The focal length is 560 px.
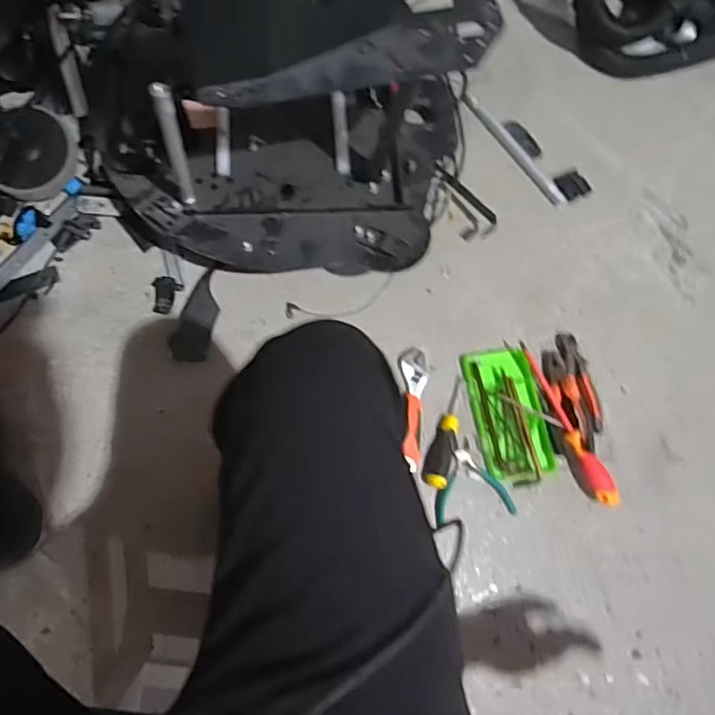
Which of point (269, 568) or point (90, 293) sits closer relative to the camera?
point (269, 568)

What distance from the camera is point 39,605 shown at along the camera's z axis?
0.736 m

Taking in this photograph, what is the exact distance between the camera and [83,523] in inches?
30.33

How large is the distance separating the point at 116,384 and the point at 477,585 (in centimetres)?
59.2

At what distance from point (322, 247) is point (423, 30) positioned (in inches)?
12.32

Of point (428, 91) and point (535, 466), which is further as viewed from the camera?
point (428, 91)

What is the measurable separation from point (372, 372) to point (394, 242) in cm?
44.0

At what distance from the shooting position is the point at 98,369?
0.812 meters

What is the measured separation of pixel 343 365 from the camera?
0.401 metres

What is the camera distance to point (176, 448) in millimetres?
819

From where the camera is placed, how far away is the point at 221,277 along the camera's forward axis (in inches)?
33.71

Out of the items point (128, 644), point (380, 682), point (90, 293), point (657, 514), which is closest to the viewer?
point (380, 682)

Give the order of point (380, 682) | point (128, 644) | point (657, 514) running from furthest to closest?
point (657, 514)
point (128, 644)
point (380, 682)

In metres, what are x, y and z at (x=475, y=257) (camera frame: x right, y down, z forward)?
(0.183, -0.170, 0.940)

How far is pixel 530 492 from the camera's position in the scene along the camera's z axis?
2.948ft

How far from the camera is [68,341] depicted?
0.811 m

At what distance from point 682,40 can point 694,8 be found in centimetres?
5.2

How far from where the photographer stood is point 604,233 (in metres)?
1.006

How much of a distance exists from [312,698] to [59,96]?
951 millimetres

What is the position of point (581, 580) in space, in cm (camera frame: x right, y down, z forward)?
(30.6, 30.7, 89.1)

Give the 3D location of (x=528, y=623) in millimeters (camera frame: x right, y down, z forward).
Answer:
(224, 359, 862)

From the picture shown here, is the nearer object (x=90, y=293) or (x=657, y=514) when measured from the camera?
(x=90, y=293)

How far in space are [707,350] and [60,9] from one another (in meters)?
1.174
